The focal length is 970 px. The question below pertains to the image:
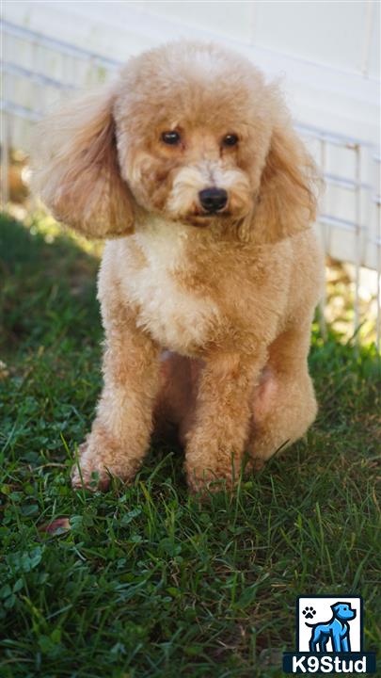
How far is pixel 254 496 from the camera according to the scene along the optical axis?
2549 millimetres

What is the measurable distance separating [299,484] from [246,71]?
111 centimetres

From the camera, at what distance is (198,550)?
7.52 feet

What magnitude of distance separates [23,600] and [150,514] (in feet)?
1.37

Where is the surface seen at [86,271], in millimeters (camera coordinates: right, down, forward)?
(-449, -289, 4148)

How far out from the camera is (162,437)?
2900 millimetres

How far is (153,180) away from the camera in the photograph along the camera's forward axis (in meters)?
2.19

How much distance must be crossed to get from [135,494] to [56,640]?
0.63 meters

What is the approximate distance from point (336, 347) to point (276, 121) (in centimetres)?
135

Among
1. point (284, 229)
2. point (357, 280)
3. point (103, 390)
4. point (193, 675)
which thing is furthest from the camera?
point (357, 280)

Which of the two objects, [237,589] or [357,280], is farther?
[357,280]

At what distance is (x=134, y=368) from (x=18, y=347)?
1.18 m

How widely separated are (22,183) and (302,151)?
118 inches

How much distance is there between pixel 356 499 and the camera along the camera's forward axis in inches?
103

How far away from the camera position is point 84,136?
7.49ft

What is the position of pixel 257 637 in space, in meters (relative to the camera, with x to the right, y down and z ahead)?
(0.15, 0.65, 2.11)

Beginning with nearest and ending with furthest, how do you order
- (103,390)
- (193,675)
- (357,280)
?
1. (193,675)
2. (103,390)
3. (357,280)

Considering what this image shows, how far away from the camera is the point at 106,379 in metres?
2.66

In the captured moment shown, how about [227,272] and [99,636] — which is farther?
[227,272]

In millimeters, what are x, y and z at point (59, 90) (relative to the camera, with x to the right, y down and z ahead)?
(-600, -1138, 4430)

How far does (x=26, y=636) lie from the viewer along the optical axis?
80.3 inches

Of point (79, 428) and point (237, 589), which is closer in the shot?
point (237, 589)

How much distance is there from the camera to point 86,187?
228 centimetres
